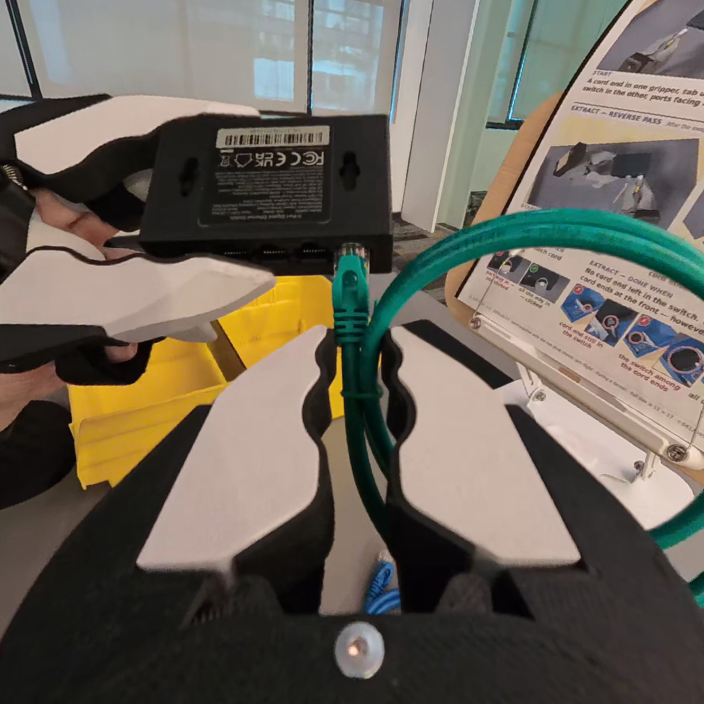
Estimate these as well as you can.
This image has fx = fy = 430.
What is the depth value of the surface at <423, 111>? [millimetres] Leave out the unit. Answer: 3310
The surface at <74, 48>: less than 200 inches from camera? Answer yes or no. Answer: Yes
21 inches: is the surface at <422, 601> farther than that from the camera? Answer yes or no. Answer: No
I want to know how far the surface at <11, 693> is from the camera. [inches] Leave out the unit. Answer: 2.0
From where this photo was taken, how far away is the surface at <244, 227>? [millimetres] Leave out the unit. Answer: 138
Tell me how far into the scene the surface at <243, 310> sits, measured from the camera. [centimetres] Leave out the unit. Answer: 56.2
